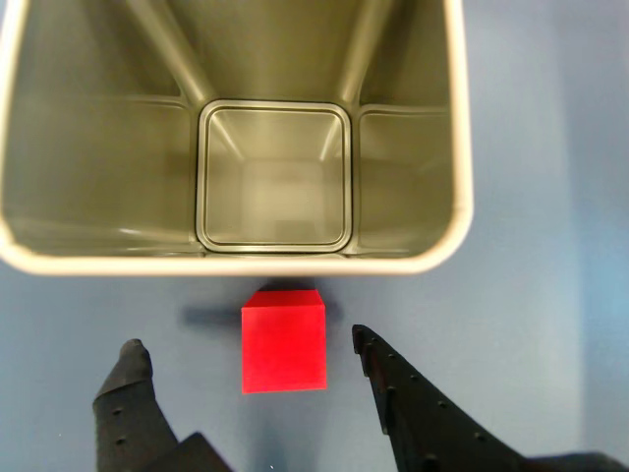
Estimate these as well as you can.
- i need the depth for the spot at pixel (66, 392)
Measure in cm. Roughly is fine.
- roughly 14 cm
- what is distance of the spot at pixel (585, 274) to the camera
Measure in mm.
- roughly 155 mm
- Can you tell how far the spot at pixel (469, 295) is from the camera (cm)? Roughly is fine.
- roughly 15 cm
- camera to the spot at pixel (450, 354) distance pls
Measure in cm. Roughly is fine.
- roughly 15 cm
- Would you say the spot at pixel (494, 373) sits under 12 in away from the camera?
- yes
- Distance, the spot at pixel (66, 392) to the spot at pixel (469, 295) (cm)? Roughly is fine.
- roughly 25 cm
